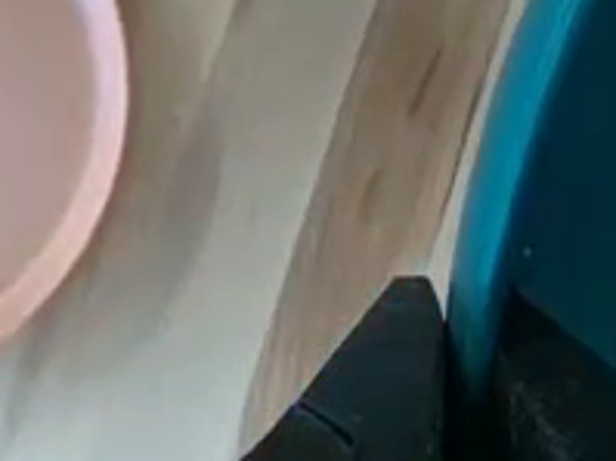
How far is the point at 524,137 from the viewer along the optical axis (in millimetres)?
86

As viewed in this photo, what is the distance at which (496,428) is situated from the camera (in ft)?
0.281

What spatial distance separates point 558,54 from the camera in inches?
3.33

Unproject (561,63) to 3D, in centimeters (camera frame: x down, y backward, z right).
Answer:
(-1.5, -8.5, 2.2)

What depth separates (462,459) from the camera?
92 mm

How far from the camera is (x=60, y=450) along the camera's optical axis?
325 mm

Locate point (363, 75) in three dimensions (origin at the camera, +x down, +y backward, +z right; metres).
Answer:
(-0.052, -0.331, 0.019)

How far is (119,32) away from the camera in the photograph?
1.006 feet

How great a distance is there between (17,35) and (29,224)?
6.1 cm

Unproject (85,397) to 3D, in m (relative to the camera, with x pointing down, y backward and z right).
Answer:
(0.052, -0.326, -0.070)

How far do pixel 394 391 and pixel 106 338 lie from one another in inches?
10.18

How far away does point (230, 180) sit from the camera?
1.078 ft

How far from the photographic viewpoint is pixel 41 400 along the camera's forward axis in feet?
1.065

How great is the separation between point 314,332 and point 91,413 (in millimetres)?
74

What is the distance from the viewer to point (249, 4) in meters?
0.329

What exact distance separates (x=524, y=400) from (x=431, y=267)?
25.5 centimetres
